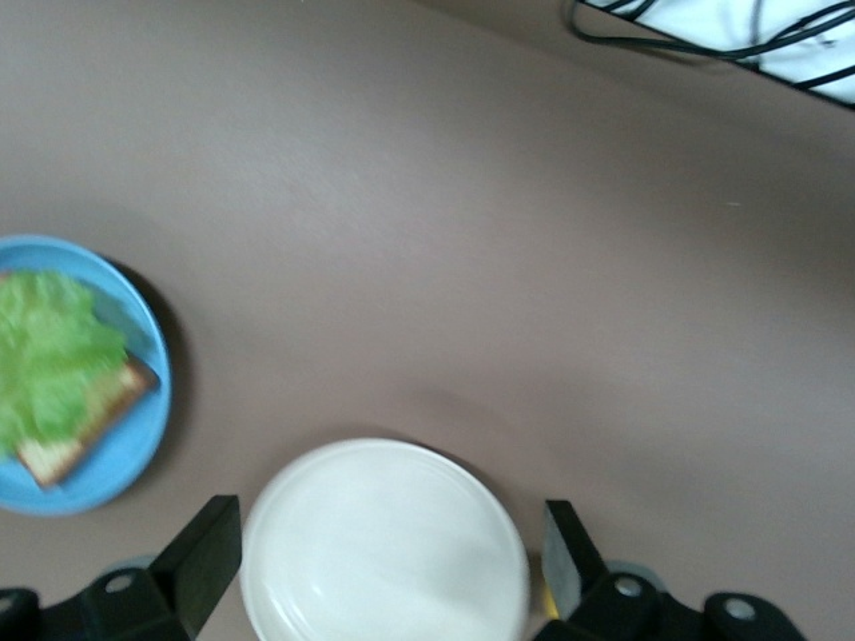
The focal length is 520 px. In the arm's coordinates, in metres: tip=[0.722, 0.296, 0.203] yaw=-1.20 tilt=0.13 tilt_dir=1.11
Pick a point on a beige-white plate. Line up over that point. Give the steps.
Beige-white plate: pixel (389, 521)
Spot straight below the gripper: (438, 397)
Gap right in the picture ~ -0.038 m
Gap up in the picture ~ -0.092 m
Picture right, in the arm's axes = (cos(yaw), sin(yaw)) = (cos(-1.20), sin(-1.20)) = (0.362, -0.932)
Picture up, in the arm's axes = (-sin(yaw), cos(yaw)) = (0.932, 0.362)
Move = gap right * picture right + gap up * picture up = -0.038 * (0.362, -0.932) + (-0.092) * (0.932, 0.362) = (-0.100, 0.002) m
Target = tip + move = (0.722, 0.296) + (-0.100, 0.002) = (0.622, 0.298) m
Length of the move = sqrt((-0.100)**2 + 0.002**2) = 0.100 m
Lined up to begin with (within 0.02 m)? 0.100 >= 0.02, so no
